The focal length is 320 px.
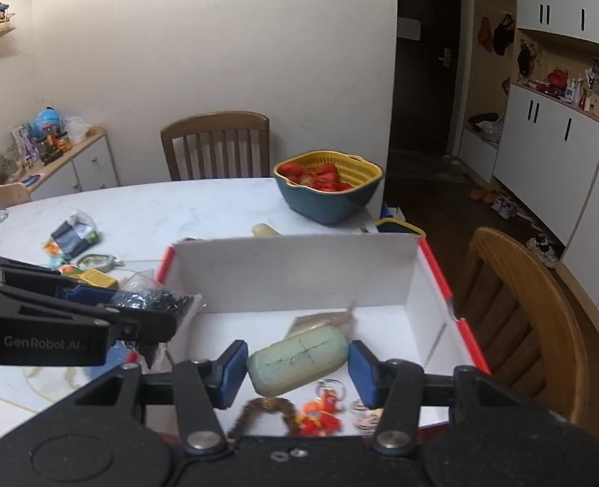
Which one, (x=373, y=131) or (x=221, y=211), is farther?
(x=373, y=131)

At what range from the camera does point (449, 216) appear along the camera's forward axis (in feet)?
6.805

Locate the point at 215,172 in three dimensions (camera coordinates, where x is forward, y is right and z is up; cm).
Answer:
(136.3, -36.5, 31.4)

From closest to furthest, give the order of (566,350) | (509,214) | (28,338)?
(28,338), (566,350), (509,214)

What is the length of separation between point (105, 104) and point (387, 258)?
1.441m

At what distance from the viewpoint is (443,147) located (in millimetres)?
2941

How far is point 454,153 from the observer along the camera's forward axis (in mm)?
2842

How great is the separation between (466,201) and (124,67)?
2405 millimetres

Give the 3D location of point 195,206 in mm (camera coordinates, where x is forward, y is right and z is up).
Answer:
(631, -211, 77)

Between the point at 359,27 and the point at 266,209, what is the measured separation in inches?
38.66

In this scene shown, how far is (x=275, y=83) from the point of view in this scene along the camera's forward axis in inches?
47.59

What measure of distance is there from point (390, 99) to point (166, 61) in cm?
95.6

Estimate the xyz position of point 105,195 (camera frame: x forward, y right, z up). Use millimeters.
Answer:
(711, -495, 133)

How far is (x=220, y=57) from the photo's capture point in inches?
44.39

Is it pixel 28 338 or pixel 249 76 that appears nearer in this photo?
pixel 28 338

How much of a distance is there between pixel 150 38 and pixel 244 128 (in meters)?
0.592

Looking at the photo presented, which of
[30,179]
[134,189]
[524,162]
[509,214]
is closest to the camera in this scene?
[134,189]

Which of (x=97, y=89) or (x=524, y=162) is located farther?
(x=524, y=162)

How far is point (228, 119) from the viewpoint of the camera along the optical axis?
1.213 metres

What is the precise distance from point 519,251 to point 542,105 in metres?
1.893

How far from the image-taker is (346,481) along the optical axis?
4.3 cm

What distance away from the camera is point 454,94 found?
2621mm

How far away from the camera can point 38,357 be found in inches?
3.26
